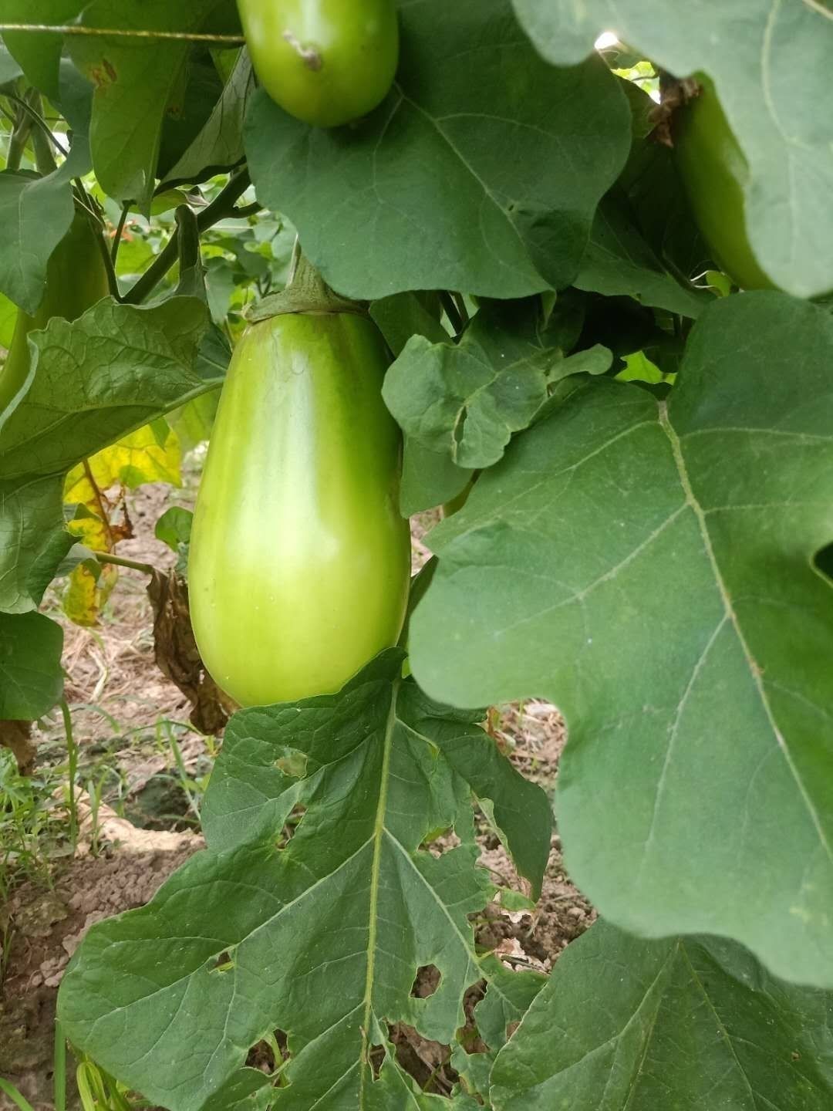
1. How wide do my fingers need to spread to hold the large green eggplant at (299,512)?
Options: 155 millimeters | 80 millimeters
80 millimeters
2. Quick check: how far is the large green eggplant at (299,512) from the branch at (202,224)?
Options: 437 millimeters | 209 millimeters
209 millimeters
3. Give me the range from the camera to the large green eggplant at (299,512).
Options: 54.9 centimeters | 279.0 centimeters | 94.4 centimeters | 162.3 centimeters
54.9 centimeters
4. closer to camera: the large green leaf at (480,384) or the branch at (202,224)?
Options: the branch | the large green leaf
the large green leaf
